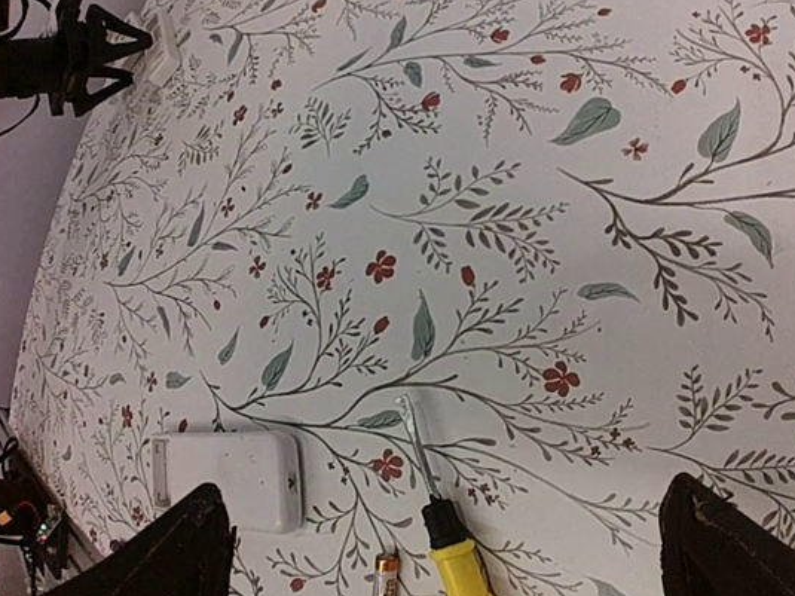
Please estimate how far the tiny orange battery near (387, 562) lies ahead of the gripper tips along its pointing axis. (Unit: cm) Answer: 5.7
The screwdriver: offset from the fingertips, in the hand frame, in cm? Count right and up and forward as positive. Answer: [0.5, -9.3, 4.7]
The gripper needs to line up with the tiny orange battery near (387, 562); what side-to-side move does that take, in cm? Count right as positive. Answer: -2.4
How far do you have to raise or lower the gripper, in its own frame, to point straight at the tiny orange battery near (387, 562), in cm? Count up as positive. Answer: -11.9
